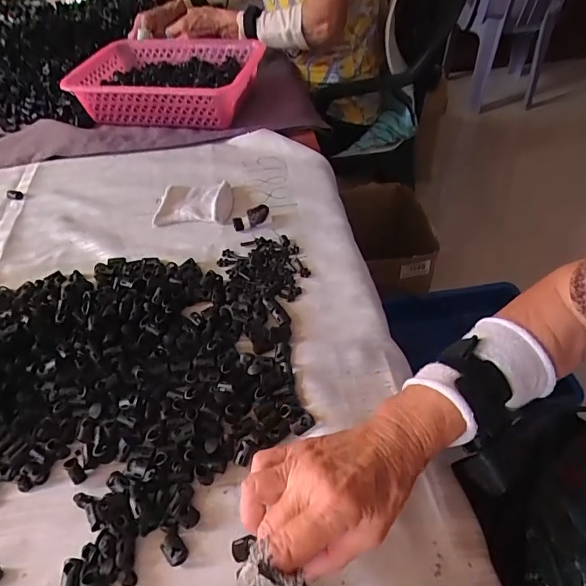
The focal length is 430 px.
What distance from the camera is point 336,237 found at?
489mm

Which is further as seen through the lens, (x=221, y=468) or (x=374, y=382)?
(x=374, y=382)

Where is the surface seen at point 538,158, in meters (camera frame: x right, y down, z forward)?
(0.667, -0.364, 1.164)

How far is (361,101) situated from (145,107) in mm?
337

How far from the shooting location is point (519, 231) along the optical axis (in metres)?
1.395

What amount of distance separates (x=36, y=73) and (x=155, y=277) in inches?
22.91

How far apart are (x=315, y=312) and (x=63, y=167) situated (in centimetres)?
46.2

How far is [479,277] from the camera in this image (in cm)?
153.0

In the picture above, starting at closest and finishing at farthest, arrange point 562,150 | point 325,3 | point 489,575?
point 489,575 < point 325,3 < point 562,150

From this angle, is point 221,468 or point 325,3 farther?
point 325,3

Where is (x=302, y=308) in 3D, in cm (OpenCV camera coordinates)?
(1.0, 1.6, 43.5)

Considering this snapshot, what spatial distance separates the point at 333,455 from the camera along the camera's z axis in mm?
278

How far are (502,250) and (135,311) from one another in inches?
53.22

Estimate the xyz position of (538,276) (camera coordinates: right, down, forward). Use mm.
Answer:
(870, -58, 1518)

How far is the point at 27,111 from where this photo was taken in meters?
0.732

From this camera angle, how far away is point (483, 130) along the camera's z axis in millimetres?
1036

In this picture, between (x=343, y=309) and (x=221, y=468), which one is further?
(x=343, y=309)

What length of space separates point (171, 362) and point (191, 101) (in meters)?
0.415

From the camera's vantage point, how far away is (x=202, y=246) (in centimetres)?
50.5

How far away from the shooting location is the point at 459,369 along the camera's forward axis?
1.009 ft

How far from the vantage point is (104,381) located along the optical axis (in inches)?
15.06

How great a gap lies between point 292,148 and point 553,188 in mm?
1052

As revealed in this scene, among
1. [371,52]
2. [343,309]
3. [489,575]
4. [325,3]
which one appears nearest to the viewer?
[489,575]
